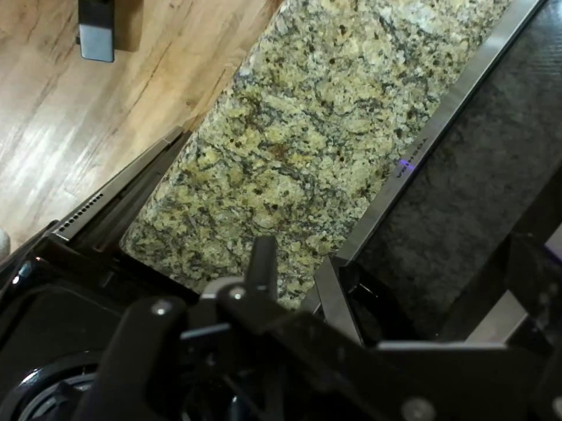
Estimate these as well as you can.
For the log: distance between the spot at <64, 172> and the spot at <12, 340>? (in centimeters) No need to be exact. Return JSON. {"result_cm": 98}
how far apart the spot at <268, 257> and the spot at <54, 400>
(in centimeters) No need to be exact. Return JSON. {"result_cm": 45}
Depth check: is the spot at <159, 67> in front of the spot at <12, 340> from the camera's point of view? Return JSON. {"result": false}
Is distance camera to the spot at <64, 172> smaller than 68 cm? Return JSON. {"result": false}
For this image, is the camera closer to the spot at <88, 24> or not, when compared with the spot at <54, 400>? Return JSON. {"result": false}
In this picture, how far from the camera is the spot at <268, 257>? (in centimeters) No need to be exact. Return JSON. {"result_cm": 14}
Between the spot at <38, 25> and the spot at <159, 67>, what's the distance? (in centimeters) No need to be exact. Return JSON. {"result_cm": 32}
